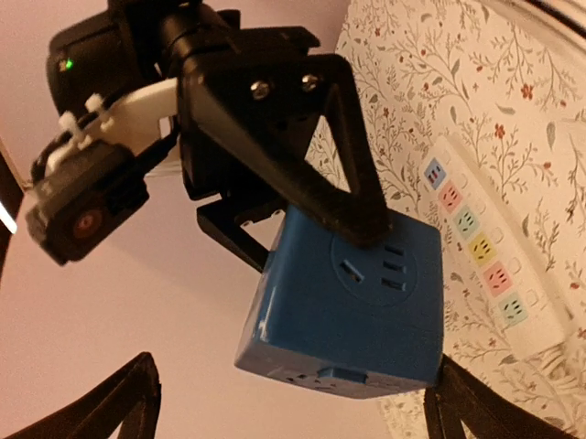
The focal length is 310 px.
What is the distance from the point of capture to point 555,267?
0.253 metres

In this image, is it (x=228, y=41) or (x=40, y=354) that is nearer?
(x=228, y=41)

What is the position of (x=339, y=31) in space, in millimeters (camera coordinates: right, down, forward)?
(123, -463, 690)

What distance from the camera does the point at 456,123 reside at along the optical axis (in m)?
0.379

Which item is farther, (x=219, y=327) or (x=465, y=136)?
(x=219, y=327)

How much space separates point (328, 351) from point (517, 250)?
0.312 meters

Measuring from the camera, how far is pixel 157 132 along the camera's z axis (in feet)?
0.420

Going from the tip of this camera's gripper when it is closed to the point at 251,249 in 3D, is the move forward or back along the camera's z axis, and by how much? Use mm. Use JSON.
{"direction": "forward", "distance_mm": 58}

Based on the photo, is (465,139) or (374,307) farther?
(465,139)

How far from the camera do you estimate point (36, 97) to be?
0.662 metres

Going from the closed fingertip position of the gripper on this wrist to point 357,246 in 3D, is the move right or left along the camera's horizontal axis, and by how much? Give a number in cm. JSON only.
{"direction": "right", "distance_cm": 2.0}

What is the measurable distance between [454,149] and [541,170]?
120 millimetres

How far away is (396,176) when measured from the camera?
1.736 ft

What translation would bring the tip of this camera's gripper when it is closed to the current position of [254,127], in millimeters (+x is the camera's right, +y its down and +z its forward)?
(-12, -81, 7)

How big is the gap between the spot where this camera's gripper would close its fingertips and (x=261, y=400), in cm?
62.0

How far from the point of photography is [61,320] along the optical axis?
0.594 m

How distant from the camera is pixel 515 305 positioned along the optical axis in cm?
27.8

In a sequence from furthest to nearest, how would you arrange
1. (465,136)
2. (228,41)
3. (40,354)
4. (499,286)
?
(40,354)
(465,136)
(499,286)
(228,41)

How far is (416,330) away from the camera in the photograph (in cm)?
8.4

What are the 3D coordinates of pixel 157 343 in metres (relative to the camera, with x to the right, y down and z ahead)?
(-0.303, 0.294, 0.629)

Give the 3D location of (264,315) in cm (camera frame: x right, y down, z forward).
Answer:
(-0.7, 2.6, 7.8)

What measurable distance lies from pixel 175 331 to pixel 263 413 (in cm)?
27.3

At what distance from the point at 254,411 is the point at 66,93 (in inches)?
26.15

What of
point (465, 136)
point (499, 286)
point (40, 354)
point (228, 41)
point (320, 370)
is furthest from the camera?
point (40, 354)

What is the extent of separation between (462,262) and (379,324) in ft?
1.256

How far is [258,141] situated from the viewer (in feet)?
0.322

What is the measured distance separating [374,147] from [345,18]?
0.317 meters
